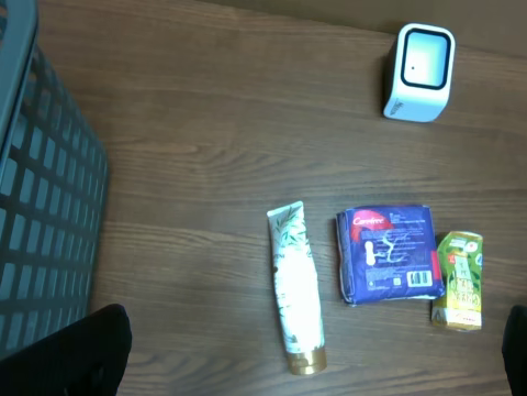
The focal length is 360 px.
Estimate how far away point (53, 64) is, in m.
0.519
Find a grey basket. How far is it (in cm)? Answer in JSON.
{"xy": [32, 177], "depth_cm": 27.4}
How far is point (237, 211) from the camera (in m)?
0.506
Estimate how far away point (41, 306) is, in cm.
30.4
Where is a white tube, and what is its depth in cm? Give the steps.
Pixel: (293, 263)
Endpoints: (287, 206), (306, 374)
Span in the image = sqrt((306 - 287)^2 + (374 - 206)^2) = 169 px
Real span ≈ 20.9 cm
Depth = focal length * real span / span in the image = 360 * 20.9 / 169 = 44.5 cm
